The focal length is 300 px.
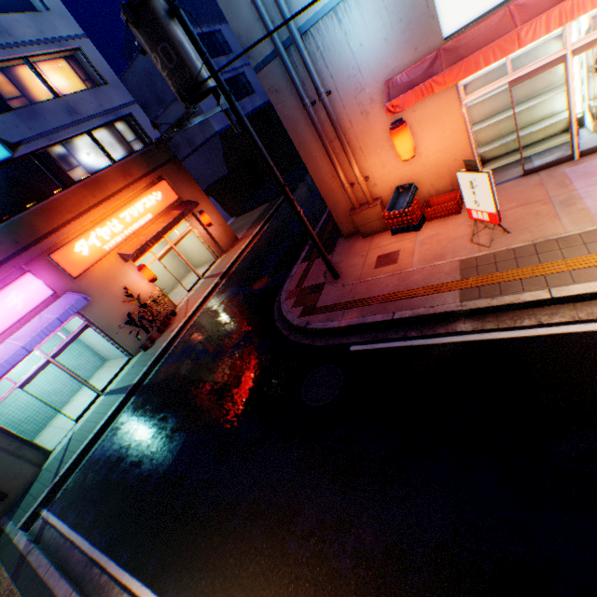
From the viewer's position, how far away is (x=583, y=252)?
17.6ft

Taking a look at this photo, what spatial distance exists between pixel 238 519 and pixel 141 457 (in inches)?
169

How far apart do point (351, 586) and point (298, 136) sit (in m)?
10.1

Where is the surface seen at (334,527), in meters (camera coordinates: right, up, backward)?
(0.53, -3.39, -4.41)

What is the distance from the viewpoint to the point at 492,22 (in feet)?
19.8

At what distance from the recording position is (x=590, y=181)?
259 inches

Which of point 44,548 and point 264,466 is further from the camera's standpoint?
point 44,548

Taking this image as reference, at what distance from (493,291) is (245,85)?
27.4 metres

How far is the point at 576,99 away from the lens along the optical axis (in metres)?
7.86

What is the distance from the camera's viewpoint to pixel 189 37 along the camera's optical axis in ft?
19.9

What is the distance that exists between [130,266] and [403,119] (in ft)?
41.7

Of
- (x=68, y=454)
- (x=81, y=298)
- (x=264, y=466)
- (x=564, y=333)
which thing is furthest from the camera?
(x=81, y=298)

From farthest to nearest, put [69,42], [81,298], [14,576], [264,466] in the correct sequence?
[69,42] > [81,298] > [14,576] > [264,466]

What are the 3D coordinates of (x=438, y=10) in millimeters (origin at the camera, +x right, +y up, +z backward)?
(3064, 6281, -6516)

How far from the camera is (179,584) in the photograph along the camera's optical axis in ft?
16.4

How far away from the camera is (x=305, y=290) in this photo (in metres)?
9.71

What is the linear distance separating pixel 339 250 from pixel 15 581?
12.0 meters

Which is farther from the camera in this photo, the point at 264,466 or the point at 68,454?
the point at 68,454

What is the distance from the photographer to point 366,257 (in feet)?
30.3

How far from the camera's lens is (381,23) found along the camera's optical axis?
6.80 meters

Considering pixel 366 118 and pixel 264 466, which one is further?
pixel 366 118

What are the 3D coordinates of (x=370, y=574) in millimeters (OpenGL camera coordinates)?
(922, -3515, -3807)

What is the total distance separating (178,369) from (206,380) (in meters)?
2.12
